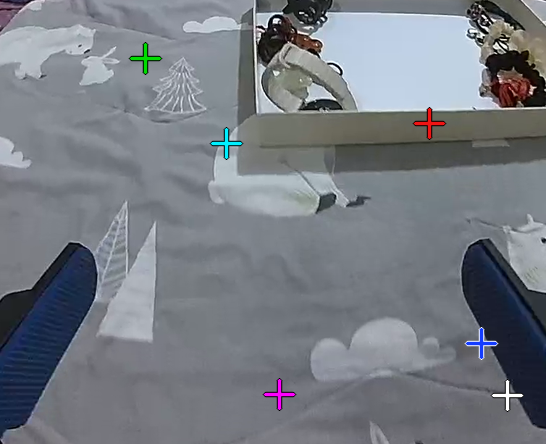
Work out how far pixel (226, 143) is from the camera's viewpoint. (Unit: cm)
33.8 cm
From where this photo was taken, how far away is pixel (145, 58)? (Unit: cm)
40.4 cm
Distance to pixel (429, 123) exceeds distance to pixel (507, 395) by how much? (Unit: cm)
10.2 cm
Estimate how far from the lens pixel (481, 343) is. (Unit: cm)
23.9 cm
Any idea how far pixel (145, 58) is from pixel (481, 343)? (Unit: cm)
37.8 cm
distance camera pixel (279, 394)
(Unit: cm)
22.7 cm
